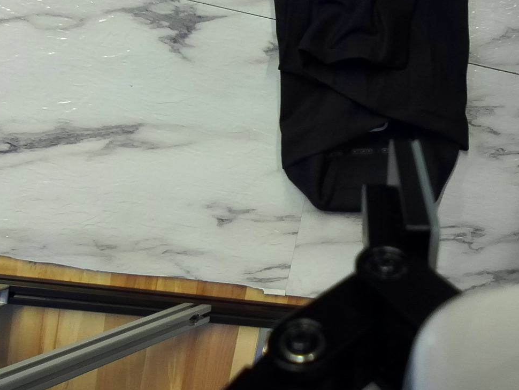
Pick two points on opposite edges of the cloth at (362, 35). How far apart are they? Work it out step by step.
Physical size ≈ 18.6 cm
Opposite edges: (277, 35), (467, 35)
Size in the image = 467 - 277 = 190 px
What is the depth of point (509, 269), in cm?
64.3
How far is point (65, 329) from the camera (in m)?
0.566
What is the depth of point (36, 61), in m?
0.500
